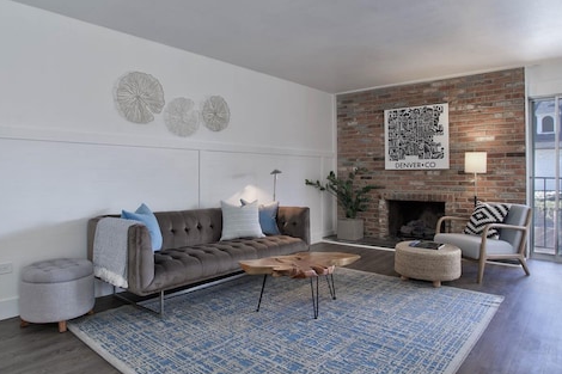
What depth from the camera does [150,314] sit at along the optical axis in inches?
121

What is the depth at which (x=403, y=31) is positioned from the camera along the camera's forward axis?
4.02 meters

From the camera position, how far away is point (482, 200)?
5.79m

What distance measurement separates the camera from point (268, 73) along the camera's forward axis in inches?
220

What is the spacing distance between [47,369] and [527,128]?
20.1 ft

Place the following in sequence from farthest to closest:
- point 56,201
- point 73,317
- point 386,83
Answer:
1. point 386,83
2. point 56,201
3. point 73,317

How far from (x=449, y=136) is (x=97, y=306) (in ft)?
17.5

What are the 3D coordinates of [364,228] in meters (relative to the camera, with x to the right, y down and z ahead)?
(1.44, 0.74, 6.89)

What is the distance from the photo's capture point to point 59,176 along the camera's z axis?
3.31 meters

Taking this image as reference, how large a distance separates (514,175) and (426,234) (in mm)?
1608

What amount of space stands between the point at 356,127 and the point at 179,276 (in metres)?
4.76

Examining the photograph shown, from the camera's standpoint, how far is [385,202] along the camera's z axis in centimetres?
665

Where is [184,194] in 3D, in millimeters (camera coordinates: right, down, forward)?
(-1145, 84, 4434)

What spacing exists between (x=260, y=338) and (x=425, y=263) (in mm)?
2081

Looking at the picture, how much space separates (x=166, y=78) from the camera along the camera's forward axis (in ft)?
13.9

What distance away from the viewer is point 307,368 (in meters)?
2.29

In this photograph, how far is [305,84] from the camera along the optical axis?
6336 millimetres

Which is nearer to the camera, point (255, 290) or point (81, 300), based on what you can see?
point (81, 300)

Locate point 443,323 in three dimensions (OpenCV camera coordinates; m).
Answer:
(1.23, 1.05, 3.05)

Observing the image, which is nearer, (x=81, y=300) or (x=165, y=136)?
(x=81, y=300)

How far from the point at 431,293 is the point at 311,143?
3463 millimetres

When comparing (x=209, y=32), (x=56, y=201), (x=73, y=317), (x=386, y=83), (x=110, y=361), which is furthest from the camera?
(x=386, y=83)

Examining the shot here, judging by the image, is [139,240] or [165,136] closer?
[139,240]
